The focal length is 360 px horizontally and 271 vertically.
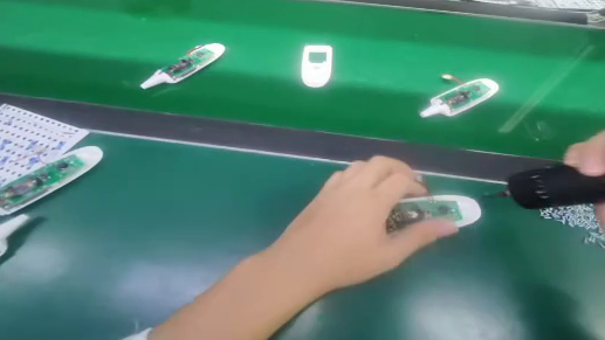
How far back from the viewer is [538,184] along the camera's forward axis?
9.32 inches

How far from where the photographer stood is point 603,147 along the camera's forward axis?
18.8 cm

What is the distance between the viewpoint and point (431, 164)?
0.405m

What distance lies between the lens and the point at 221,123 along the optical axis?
41.7 cm

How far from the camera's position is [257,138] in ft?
1.316

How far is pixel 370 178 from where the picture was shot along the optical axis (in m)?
0.301

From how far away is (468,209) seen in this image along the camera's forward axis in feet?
1.103

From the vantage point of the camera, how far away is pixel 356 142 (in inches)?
15.59

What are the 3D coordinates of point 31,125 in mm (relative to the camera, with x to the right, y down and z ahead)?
(-289, -68, 440)

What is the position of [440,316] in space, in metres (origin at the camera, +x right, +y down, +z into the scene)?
(0.224, 0.296, 0.661)

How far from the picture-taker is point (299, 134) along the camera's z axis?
40.0cm
